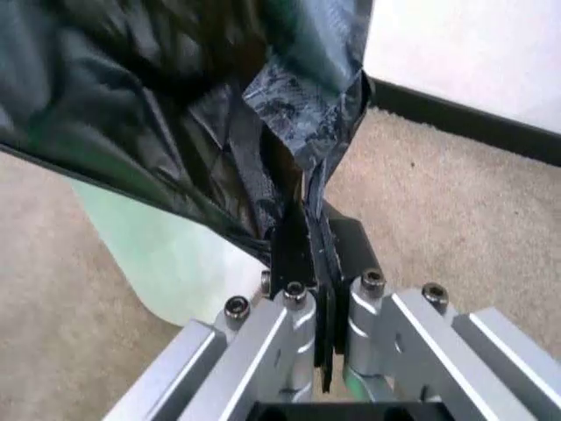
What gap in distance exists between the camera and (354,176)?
0.531 meters

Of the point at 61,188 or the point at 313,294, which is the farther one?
the point at 61,188

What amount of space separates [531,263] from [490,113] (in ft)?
0.801

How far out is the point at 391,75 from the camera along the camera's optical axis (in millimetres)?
589

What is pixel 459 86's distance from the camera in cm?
56.5

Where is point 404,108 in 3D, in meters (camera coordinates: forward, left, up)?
(0.621, -0.277, 0.170)

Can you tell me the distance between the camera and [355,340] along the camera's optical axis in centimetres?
9.1

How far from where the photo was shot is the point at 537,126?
0.574 meters

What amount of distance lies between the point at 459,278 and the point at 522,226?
17.9 cm

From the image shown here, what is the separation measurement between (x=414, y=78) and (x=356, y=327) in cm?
59.9

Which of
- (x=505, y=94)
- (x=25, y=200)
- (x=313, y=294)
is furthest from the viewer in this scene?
(x=505, y=94)

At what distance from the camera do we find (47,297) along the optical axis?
35.9 centimetres

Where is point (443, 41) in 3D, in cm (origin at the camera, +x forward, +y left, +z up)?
(52.6, -30.9, 23.8)

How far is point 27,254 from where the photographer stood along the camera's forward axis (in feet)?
1.258

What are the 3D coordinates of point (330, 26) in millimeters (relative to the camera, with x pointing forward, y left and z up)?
(95, -18, 46)

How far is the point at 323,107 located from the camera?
10.2cm

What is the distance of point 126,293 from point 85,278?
0.059 m

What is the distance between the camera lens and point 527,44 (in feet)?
1.627

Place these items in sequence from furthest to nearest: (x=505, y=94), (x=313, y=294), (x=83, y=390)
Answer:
1. (x=505, y=94)
2. (x=83, y=390)
3. (x=313, y=294)

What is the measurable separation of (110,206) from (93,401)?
0.204 meters

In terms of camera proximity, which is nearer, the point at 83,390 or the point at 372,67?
the point at 83,390

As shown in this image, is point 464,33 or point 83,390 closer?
point 83,390

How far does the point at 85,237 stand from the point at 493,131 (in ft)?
2.537
